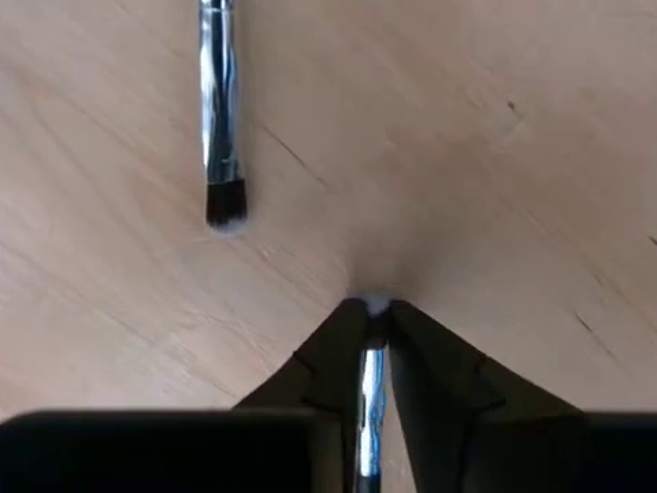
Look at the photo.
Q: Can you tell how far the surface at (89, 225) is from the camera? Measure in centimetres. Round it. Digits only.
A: 11
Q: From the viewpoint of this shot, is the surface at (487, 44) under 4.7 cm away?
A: no
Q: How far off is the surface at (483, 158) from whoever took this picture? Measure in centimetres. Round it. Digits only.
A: 9
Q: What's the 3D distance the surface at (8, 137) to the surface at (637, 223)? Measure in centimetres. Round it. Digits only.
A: 14
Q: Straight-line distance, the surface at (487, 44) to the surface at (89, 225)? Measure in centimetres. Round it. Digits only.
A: 9
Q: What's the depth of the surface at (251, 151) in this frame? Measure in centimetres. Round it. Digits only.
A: 9
